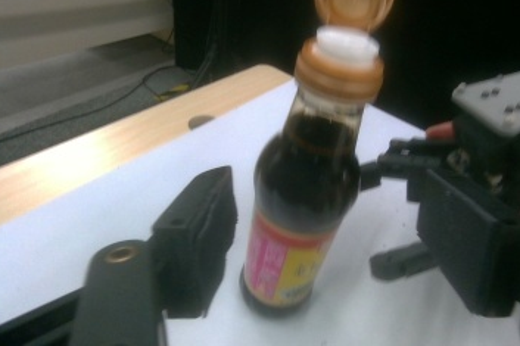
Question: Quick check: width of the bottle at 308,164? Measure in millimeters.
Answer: 60

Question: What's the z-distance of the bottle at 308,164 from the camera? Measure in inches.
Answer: 6.6

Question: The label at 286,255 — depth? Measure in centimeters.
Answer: 20.7

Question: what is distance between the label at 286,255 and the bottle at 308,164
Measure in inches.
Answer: 2.8

